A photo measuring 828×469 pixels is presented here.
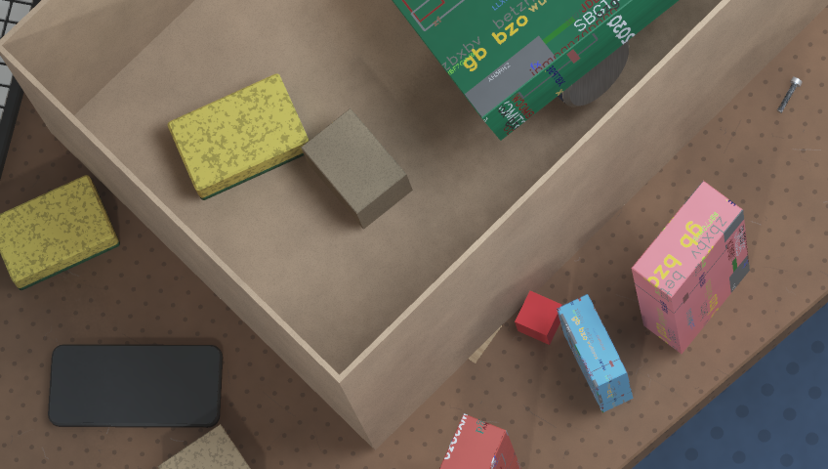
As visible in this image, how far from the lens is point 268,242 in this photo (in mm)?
3149

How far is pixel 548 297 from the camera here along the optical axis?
3110 millimetres

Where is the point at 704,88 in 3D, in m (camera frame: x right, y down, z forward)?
(0.236, -0.119, 3.056)

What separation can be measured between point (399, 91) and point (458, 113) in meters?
0.054

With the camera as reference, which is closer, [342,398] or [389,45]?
[342,398]

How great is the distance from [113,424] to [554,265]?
1.273 feet

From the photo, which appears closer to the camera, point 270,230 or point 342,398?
point 342,398

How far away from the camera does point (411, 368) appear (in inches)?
118.10

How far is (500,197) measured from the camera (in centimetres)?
313.7

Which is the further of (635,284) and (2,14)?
(2,14)

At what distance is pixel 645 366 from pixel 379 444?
8.97 inches

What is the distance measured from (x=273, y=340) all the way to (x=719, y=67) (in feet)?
1.389

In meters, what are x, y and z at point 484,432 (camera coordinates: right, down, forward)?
(0.055, 0.153, 2.901)

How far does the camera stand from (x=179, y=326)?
314.0cm

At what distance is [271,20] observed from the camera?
320.7 cm

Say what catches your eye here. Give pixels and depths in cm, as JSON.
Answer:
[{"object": "box", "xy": [691, 267], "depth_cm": 292.6}]

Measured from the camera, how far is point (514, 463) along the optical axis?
9.788 feet

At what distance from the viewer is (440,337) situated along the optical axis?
2.999 meters
